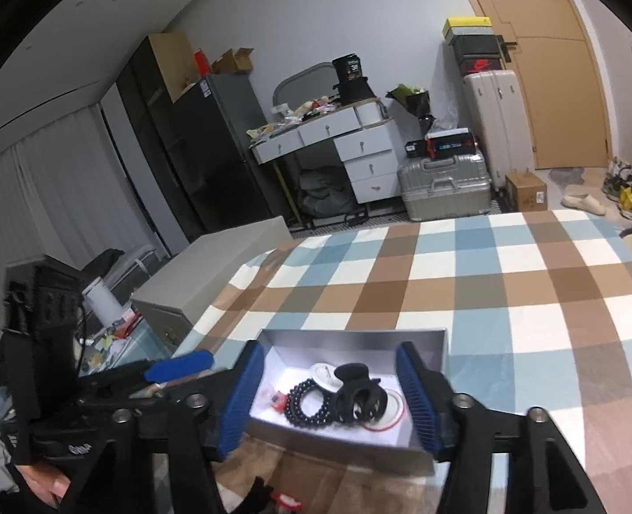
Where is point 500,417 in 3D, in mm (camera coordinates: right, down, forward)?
(58, 50, 61)

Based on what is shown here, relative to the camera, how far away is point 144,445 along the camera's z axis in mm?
56

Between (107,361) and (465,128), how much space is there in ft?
5.81

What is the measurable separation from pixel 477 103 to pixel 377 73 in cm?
83.4

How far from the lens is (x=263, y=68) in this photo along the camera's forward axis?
73.55 inches

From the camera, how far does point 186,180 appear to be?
2316 millimetres

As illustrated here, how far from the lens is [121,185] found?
2.61 m

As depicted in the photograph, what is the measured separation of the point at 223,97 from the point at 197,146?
48.4 cm

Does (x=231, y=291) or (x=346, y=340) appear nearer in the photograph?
(x=346, y=340)

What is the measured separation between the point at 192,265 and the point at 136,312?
54.9 cm

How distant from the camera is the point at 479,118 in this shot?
1141 mm

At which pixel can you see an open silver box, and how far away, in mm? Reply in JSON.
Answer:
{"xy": [350, 337], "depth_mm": 223}

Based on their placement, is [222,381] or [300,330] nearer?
[222,381]

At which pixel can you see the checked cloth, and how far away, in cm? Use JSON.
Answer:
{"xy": [501, 286], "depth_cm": 26.6}

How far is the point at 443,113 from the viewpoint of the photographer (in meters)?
1.58

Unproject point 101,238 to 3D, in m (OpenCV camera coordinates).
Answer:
(-2.522, -0.264, 2.464)

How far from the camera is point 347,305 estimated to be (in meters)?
0.36

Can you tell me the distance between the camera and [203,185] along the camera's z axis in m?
2.23

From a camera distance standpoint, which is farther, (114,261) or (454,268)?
(114,261)
